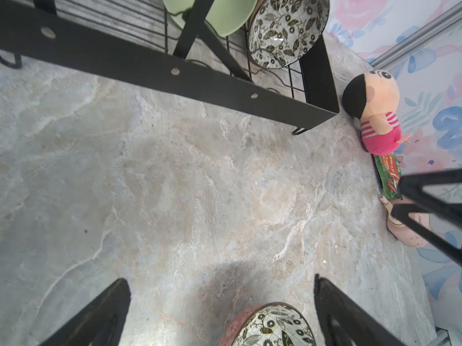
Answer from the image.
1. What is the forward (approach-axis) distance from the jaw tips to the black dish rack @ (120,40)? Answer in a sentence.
Looking down the gripper's axis, the fingertips are behind the black dish rack @ (120,40) by 0.120 meters.
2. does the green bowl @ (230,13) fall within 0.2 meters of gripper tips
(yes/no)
No
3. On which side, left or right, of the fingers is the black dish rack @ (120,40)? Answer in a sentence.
In this image, the black dish rack @ (120,40) sits on the gripper's left.
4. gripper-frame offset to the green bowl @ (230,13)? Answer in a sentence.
In the tool frame, the offset from the fingertips to the green bowl @ (230,13) is 0.009 meters to the right, 0.153 meters up and 0.260 meters forward.
